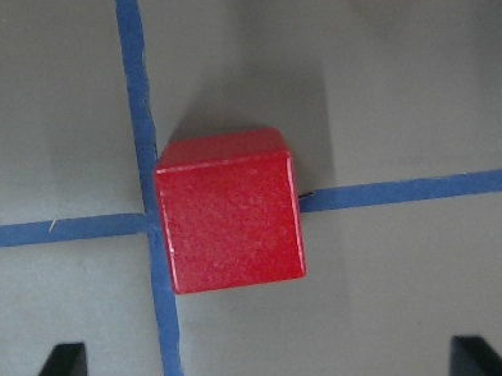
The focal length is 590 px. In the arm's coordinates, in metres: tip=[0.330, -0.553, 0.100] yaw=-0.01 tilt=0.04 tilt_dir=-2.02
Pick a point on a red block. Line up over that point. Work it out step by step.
Red block: at (227, 195)
Spot straight below the gripper: (257, 281)
Gap right in the picture ~ -0.010 m
Gap up in the picture ~ 0.033 m
Picture right, in the arm's axes = (cos(yaw), sin(yaw)) = (cos(-0.01), sin(-0.01)) = (1.000, -0.010)
Picture up, in the arm's axes = (-sin(yaw), cos(yaw)) = (0.010, 1.000)
Move = gap right * picture right + gap up * picture up = -0.010 * (1.000, -0.010) + 0.033 * (0.010, 1.000) = (-0.010, 0.033) m
New position = tip + move = (0.330, -0.553) + (-0.010, 0.033) = (0.320, -0.520) m
Distance to move = sqrt((-0.010)**2 + 0.033**2) = 0.034 m
Lined up before the move (within 0.02 m)? 0.034 >= 0.02, so no
